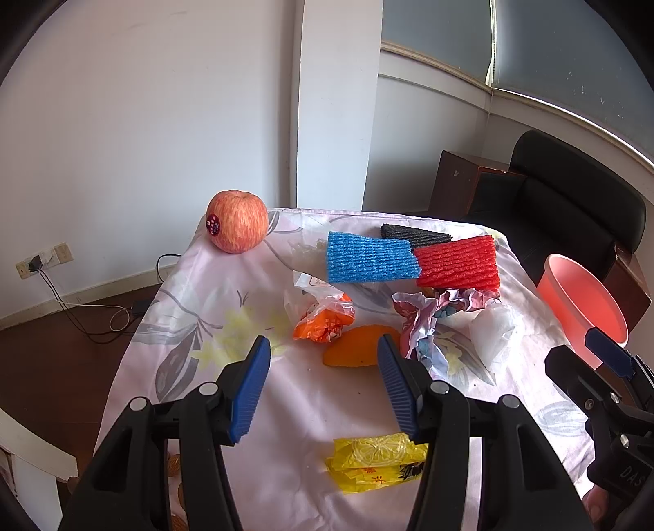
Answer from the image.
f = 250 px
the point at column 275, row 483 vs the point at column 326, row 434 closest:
The point at column 275, row 483
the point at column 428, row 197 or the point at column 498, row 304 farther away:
The point at column 428, row 197
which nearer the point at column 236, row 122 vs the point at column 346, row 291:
The point at column 346, row 291
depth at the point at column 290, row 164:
83.6cm
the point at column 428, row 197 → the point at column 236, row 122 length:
116.8cm
